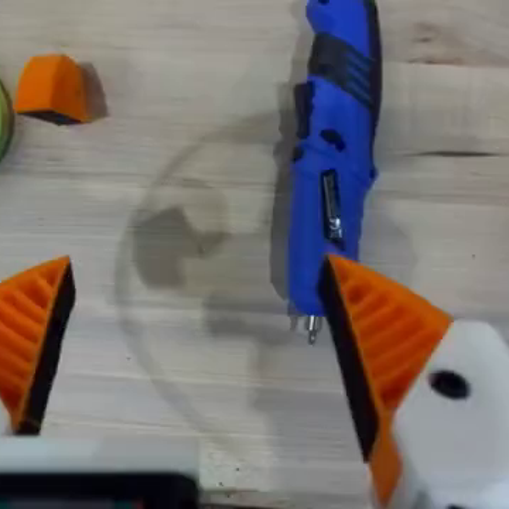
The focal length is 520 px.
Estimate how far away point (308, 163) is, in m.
0.324
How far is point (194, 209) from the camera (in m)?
0.369
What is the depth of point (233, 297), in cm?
37.7
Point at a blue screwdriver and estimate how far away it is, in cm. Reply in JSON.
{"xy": [338, 98], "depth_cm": 31.8}
